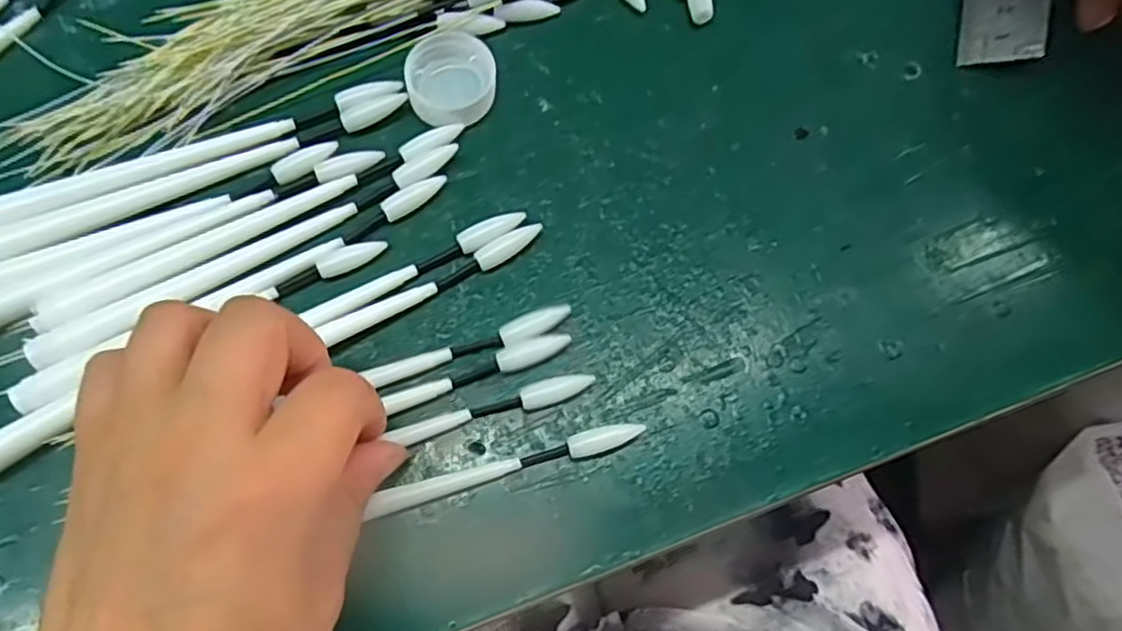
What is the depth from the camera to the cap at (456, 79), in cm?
25.2
